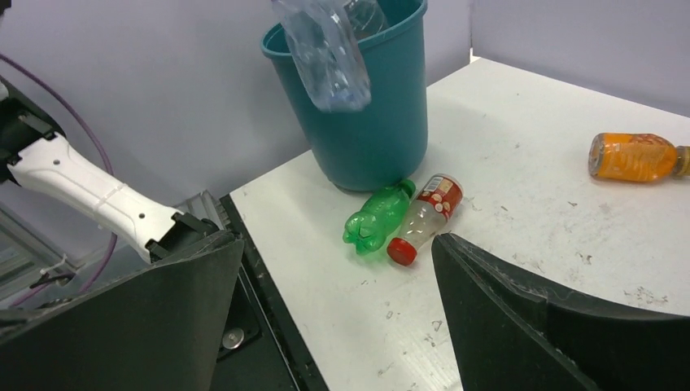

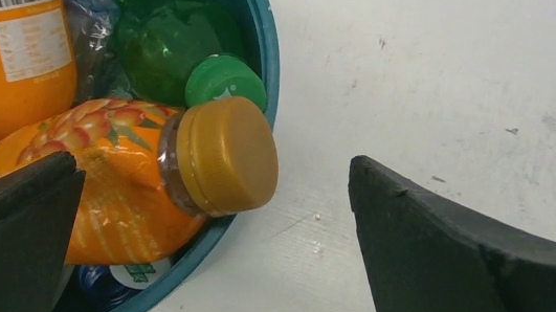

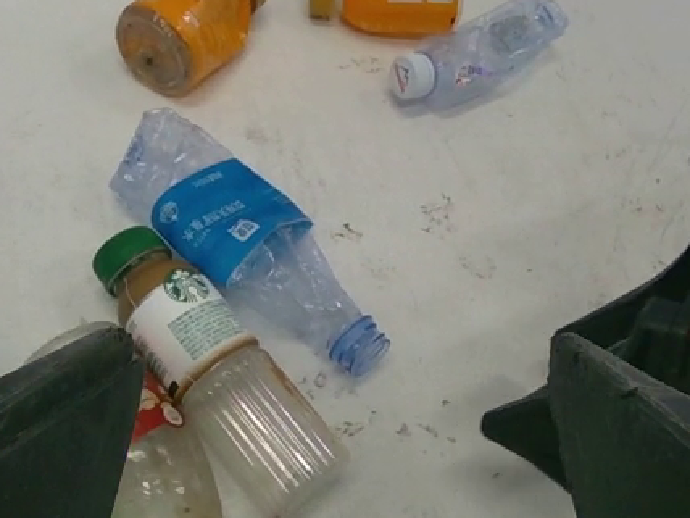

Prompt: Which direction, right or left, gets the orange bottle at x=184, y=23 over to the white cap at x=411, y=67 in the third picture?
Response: right

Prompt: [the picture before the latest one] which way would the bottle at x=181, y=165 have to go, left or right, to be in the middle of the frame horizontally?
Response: right

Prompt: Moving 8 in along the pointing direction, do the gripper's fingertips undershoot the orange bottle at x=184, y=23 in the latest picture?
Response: yes

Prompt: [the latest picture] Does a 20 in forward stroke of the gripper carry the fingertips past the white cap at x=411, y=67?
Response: yes

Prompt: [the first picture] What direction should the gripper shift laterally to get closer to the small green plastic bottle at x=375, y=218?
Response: right

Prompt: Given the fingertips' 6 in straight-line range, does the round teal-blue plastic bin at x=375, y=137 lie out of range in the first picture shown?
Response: yes

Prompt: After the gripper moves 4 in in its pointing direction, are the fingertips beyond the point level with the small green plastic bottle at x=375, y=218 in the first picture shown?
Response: no

